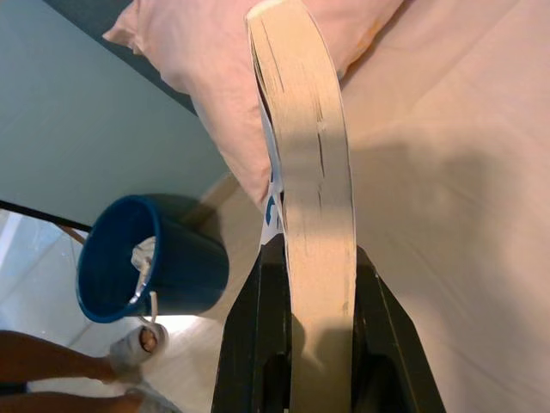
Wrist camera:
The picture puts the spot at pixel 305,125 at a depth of 0.07 metres.
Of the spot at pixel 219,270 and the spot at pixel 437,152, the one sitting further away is the spot at pixel 219,270.
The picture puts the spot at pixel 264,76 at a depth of 0.08 metres.
